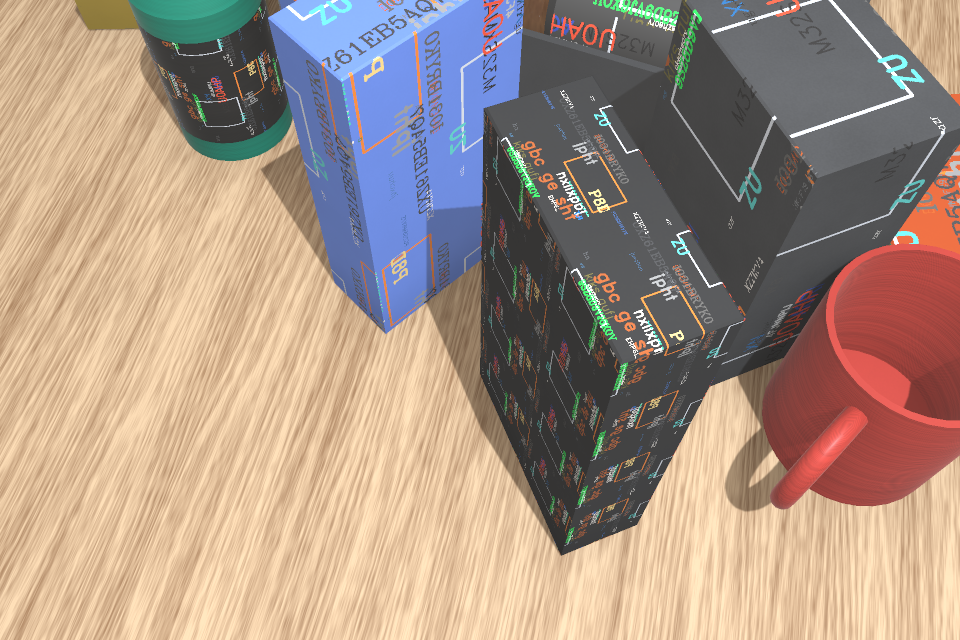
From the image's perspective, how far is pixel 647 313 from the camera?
0.24m

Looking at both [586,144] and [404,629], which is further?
[404,629]

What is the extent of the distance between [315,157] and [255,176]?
5.72 inches

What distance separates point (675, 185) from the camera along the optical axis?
0.40 metres

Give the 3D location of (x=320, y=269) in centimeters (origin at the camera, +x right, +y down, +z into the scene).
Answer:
(-8.2, -2.6, 47.1)

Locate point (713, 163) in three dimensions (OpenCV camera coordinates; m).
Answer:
(0.092, -0.062, 0.360)

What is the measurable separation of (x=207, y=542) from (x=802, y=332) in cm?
27.4

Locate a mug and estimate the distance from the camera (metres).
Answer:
[894, 356], 0.435 metres

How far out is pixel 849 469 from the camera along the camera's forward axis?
0.38 metres

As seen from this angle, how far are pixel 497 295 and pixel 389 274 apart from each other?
82 millimetres

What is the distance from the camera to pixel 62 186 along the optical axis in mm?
496

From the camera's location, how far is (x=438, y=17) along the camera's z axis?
1.033ft

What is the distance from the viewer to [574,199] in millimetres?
261

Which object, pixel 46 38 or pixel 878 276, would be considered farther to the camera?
pixel 46 38

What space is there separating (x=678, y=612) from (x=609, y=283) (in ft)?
0.66

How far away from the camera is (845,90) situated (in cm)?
31.7

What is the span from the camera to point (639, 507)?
37.9cm

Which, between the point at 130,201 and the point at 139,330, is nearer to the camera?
the point at 139,330
